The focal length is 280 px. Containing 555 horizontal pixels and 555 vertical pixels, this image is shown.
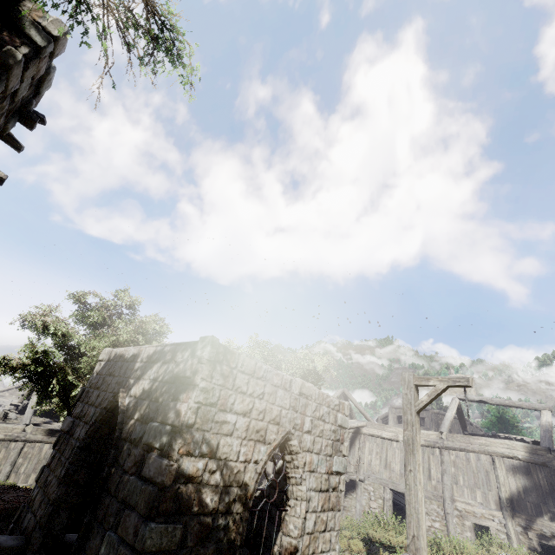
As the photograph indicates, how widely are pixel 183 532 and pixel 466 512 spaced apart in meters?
15.9

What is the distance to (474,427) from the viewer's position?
3206 centimetres

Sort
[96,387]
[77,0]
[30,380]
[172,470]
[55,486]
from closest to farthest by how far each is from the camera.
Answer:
[77,0] → [172,470] → [55,486] → [96,387] → [30,380]

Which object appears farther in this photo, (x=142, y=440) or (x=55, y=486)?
(x=55, y=486)

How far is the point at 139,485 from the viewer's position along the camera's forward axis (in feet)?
15.7

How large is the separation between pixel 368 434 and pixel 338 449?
467 inches

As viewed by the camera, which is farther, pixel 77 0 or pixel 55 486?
pixel 55 486

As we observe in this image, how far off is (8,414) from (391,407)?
34.5 m

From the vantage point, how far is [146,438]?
5.29m

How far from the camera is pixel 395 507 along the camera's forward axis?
1947 centimetres

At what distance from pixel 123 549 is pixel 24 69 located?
7.57 m

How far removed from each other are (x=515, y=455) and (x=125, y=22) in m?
21.0

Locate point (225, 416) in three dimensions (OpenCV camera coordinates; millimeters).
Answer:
(-1063, 2819, 5621)

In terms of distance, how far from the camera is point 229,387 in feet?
19.2

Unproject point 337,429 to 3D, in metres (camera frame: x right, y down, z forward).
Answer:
(1.86, 4.70, 8.57)

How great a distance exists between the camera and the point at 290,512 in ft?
21.9

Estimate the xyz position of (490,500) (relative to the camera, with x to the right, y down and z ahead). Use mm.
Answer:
(10285, 10788, 13406)

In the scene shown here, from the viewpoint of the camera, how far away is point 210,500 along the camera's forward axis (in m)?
5.04

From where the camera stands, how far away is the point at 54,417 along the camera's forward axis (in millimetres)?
24297

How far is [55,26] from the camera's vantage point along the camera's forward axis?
457 cm

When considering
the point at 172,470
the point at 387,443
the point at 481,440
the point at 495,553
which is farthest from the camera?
the point at 387,443

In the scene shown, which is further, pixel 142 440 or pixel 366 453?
pixel 366 453

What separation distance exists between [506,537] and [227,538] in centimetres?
1505
